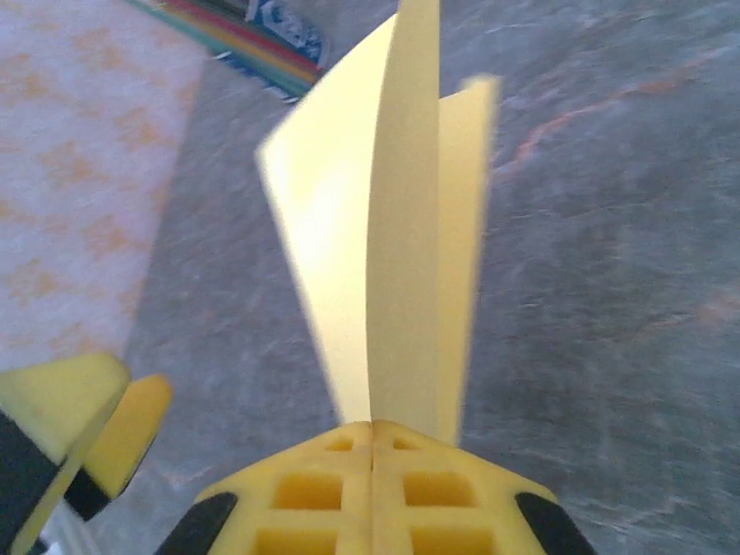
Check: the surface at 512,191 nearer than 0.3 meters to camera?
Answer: Yes.
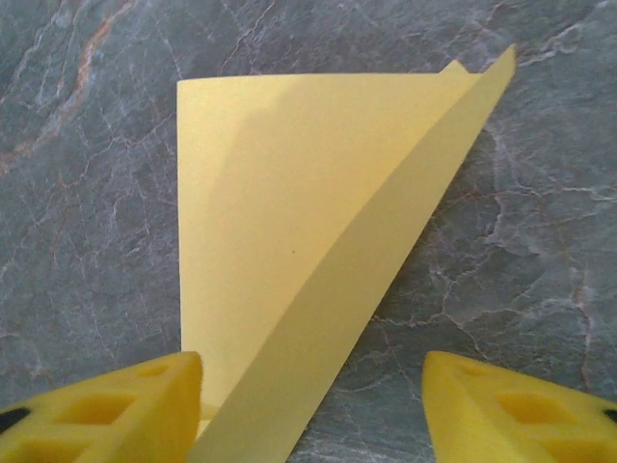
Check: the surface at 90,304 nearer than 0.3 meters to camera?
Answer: Yes.
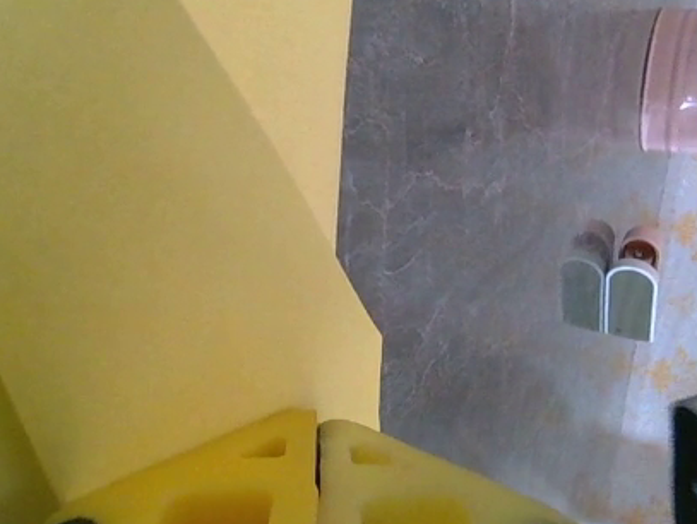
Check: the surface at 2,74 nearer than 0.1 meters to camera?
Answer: Yes.
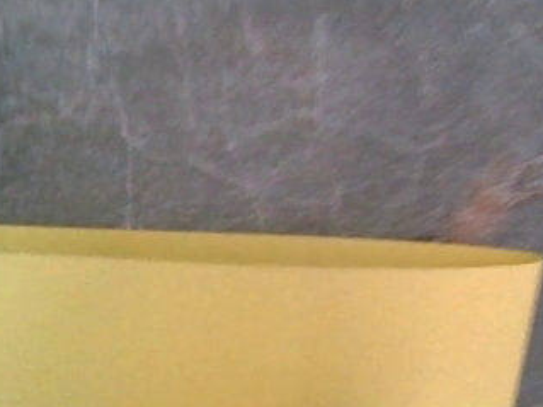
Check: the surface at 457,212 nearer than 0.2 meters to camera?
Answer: Yes.
